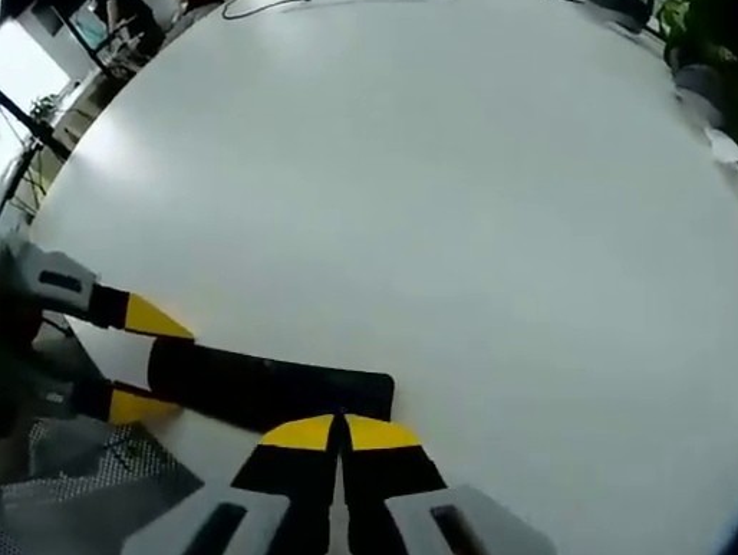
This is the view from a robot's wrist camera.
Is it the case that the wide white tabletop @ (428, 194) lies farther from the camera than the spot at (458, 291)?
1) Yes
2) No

1

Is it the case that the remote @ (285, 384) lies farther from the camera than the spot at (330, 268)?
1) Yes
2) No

2

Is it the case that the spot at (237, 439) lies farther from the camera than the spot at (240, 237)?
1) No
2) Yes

1

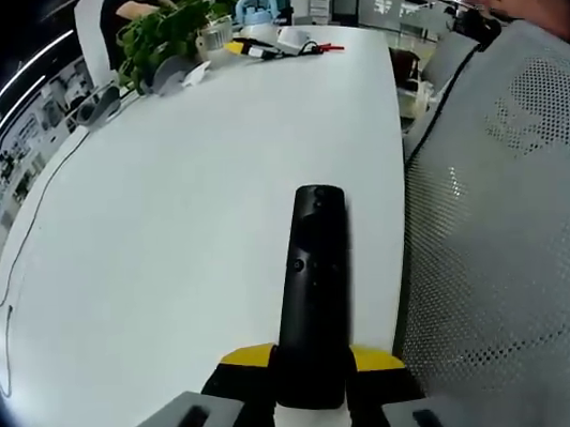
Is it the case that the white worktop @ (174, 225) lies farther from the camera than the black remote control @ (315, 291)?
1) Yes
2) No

1

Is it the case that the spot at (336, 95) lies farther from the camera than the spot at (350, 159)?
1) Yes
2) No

1

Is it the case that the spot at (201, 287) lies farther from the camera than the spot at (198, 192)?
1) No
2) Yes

1

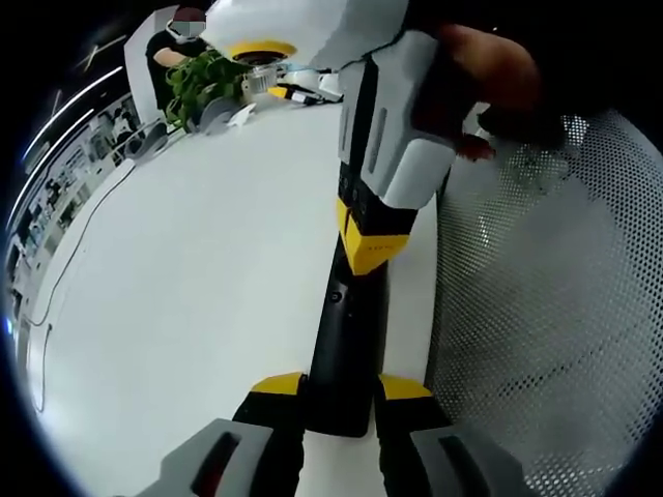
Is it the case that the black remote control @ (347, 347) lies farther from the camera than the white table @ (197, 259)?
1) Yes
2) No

2

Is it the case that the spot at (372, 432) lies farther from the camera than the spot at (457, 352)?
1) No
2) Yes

1

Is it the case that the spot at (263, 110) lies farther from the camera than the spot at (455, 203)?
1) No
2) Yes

2

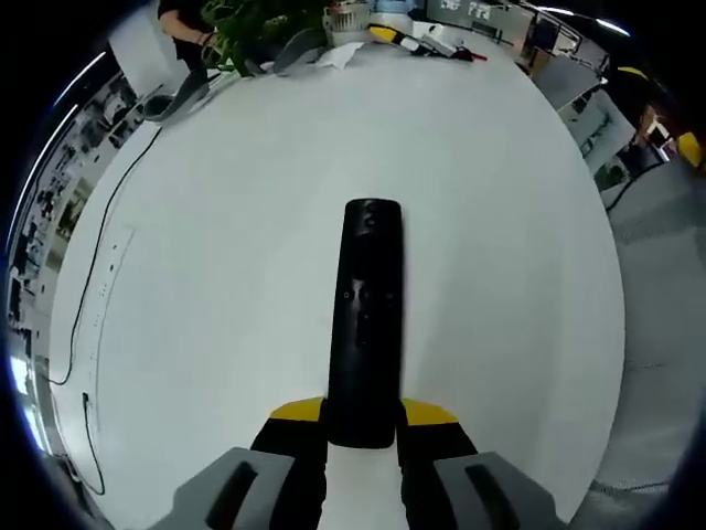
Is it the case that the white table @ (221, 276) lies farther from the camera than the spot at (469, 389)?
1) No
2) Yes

2

